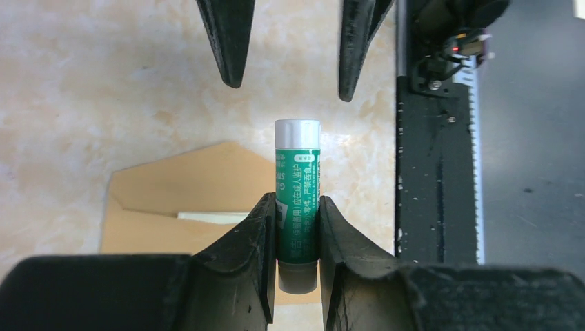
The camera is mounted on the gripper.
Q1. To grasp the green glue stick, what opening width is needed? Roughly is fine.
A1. ~17 mm.

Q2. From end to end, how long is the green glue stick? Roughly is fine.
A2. ~73 mm.

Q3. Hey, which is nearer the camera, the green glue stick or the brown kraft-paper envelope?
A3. The green glue stick.

